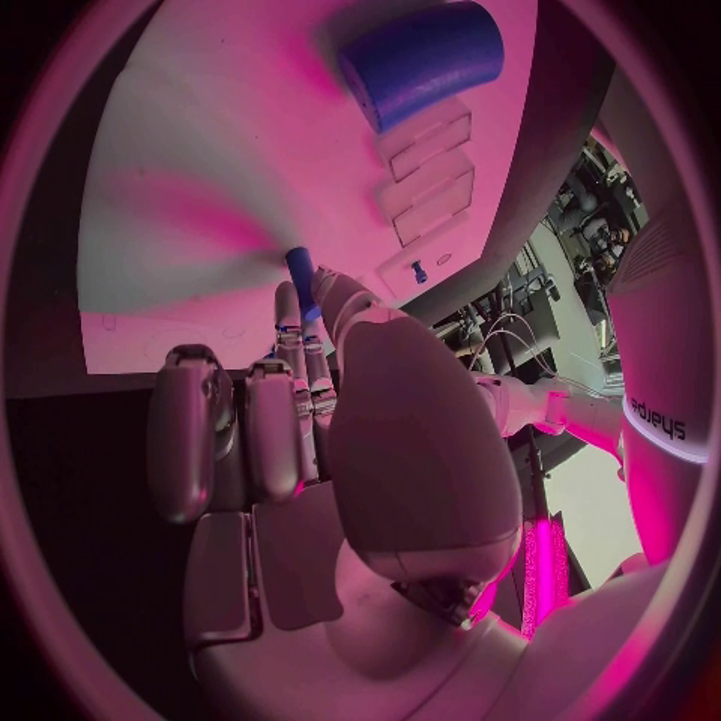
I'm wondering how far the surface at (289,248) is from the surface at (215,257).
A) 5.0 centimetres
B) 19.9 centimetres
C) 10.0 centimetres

A)

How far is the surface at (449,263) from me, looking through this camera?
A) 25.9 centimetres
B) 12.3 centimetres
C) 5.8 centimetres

A)

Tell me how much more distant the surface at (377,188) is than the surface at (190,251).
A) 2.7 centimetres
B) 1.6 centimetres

A)

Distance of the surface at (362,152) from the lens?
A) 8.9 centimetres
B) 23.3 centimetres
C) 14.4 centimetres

A)

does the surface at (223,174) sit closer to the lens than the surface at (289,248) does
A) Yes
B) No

A)

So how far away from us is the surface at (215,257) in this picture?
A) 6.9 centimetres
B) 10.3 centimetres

B)

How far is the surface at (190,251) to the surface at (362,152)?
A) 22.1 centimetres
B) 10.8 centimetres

B)

